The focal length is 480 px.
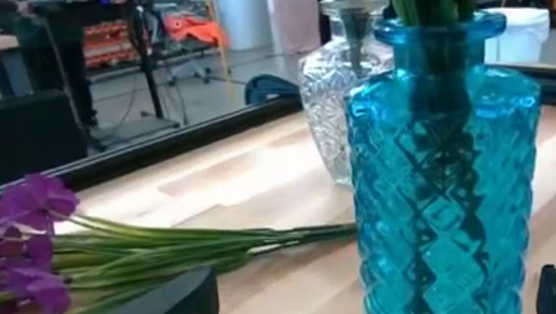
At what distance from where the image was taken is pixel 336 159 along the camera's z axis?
34.1 cm

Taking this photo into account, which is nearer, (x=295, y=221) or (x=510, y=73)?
(x=510, y=73)

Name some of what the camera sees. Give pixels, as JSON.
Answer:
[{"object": "blue glass vase", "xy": [442, 214]}]

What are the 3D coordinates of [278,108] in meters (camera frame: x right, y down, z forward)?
(0.003, -0.053, 0.548)

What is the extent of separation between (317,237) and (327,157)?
8.2 cm

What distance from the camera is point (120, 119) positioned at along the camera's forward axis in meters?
3.636

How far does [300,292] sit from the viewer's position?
0.786 feet

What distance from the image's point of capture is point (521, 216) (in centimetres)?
12.2

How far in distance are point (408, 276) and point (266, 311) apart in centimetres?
11.7

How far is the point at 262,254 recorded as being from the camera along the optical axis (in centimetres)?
27.9

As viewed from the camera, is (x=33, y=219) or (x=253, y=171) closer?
(x=33, y=219)

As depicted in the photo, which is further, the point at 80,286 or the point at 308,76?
the point at 308,76

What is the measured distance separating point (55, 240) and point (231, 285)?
0.323 feet

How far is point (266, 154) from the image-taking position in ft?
1.453

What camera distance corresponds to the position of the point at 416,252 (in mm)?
124

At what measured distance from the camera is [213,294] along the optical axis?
4.07 inches

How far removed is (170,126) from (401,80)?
334.8 centimetres

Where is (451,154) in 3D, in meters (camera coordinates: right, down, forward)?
(0.042, -0.001, 0.112)
